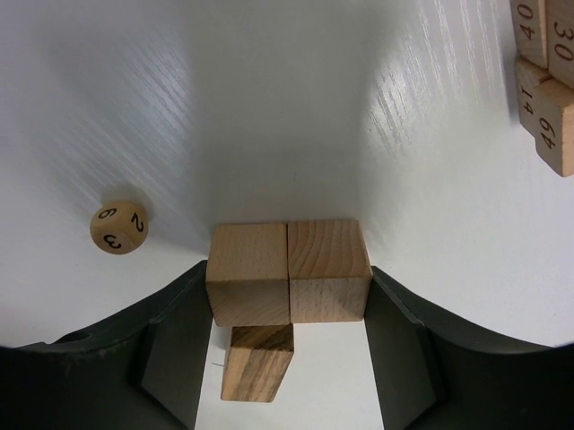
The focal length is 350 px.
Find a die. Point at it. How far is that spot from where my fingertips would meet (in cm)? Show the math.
Where the fingertips would meet: pixel (286, 270), depth ≈ 14.9 cm
Die: pixel (119, 227), depth ≈ 12.7 cm
Forward = object depth - fingertip depth = 12.7 - 14.9 = -2.2 cm
Right of the fingertips ≈ -6.0 cm
Down from the fingertips ≈ -1.9 cm
Total distance = sqrt(forward^2 + right^2 + down^2) = sqrt((-2.2)^2 + (-6.0)^2 + (-1.9)^2) = 6.7 cm
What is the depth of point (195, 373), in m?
0.114
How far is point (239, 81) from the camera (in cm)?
10.7
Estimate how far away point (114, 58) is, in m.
0.101
